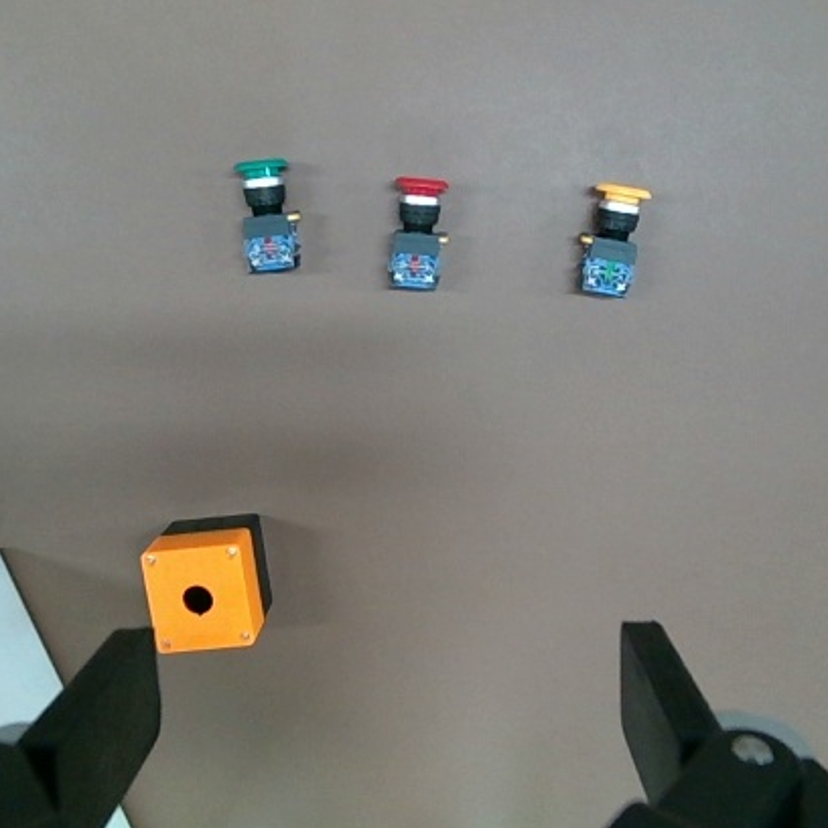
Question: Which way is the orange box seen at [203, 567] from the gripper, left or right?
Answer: left

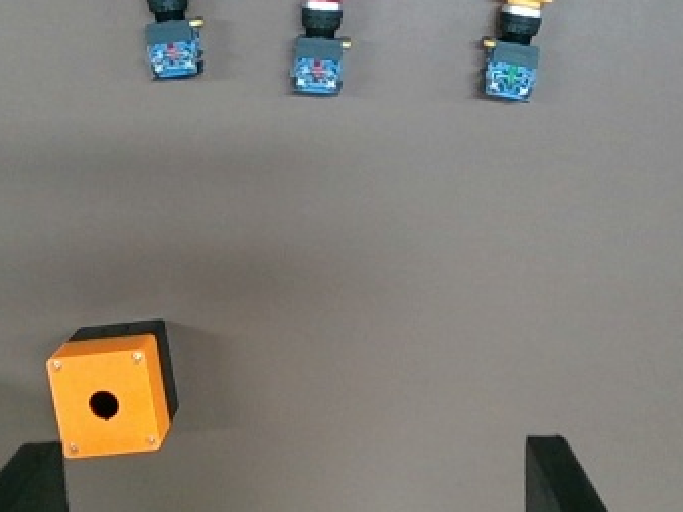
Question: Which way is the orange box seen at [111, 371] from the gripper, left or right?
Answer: left

